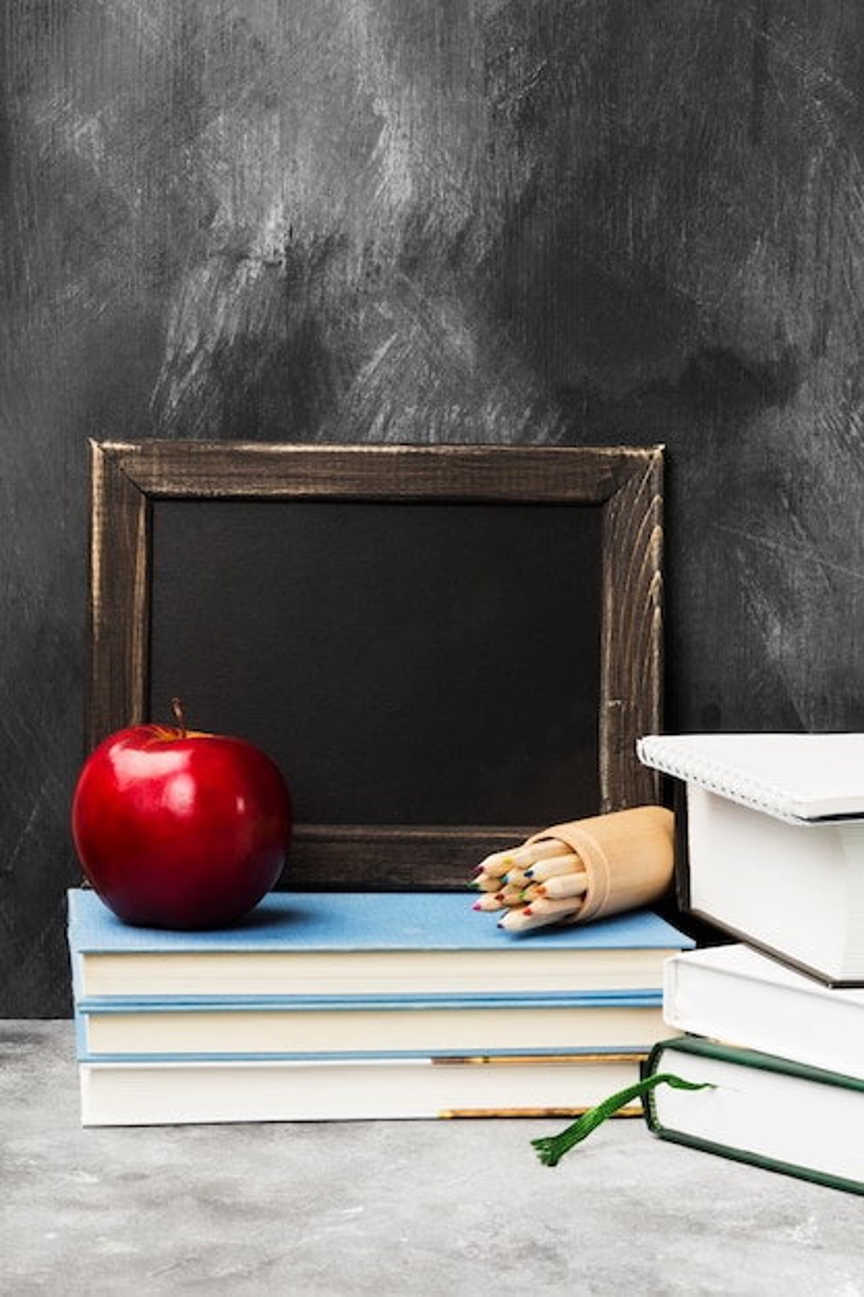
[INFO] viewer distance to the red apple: 99.4 cm
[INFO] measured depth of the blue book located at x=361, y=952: 98.7 cm
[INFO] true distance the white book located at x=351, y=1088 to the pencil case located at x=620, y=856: 13.4 cm
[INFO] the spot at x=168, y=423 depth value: 112.2 cm
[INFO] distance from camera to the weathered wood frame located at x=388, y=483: 112.0 cm
